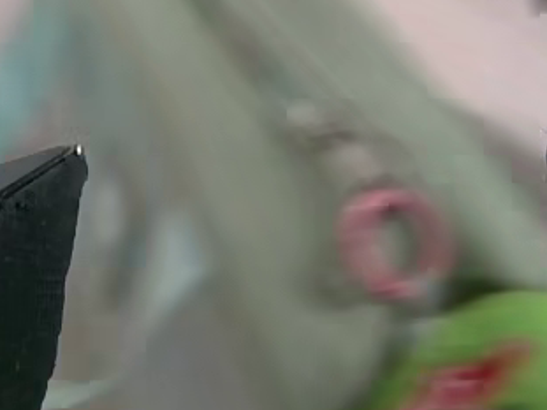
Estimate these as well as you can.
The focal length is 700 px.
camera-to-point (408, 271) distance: 16.3 centimetres.
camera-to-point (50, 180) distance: 8.9 centimetres.
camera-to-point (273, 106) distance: 19.6 centimetres.
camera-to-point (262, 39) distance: 21.4 centimetres.
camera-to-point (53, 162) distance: 9.2 centimetres.
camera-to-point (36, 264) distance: 8.2 centimetres.
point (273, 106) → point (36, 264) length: 12.3 centimetres.
